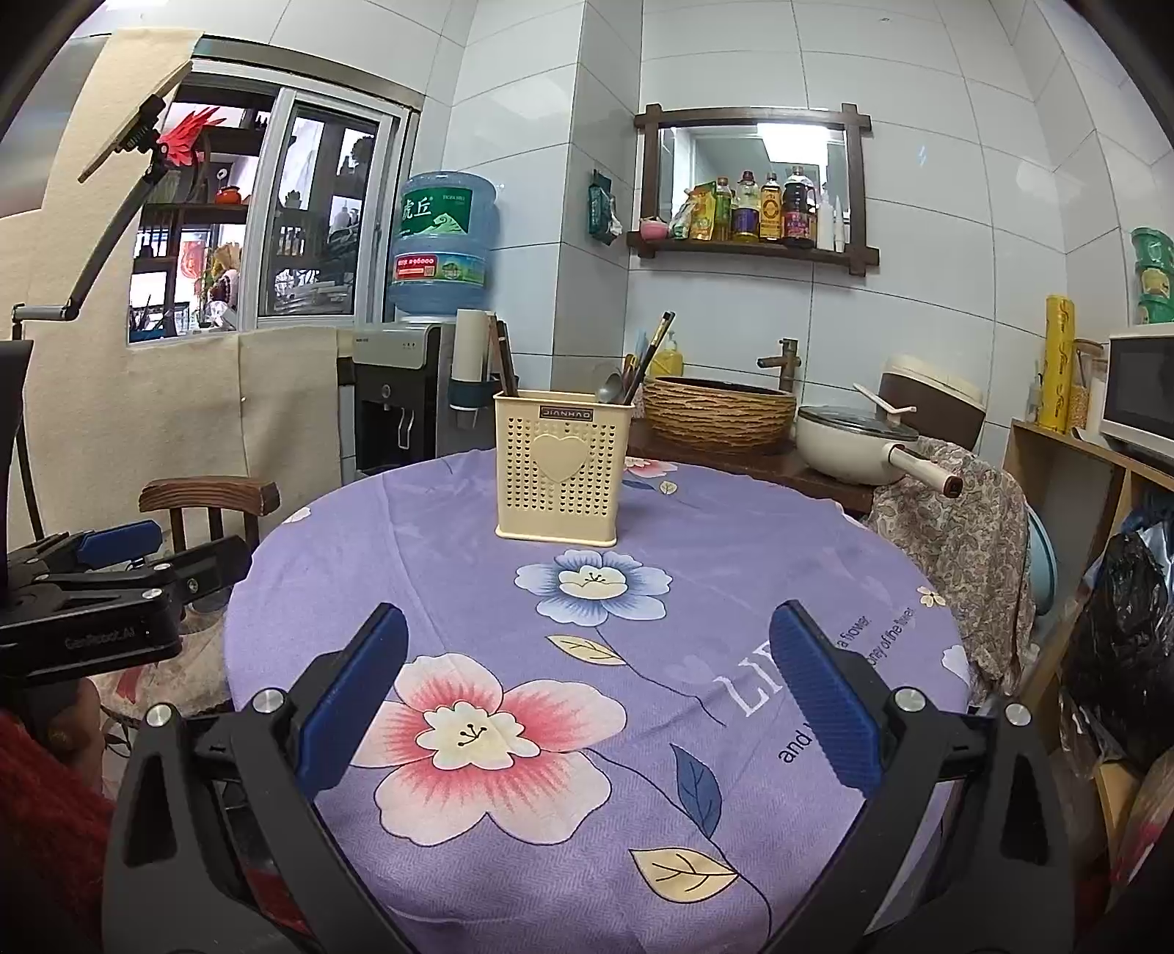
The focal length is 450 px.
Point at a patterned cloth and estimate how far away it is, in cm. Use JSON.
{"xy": [972, 541], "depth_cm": 64.7}
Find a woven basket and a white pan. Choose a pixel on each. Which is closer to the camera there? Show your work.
Woven basket: at (711, 415), depth ≈ 92.4 cm
White pan: at (850, 445), depth ≈ 75.2 cm
Compare the depths: 75.2 < 92.4
Closer to the camera: white pan
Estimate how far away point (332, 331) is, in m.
1.047
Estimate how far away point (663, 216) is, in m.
1.286
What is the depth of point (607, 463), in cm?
46.2
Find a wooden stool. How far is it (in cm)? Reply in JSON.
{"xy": [254, 498], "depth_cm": 50.7}
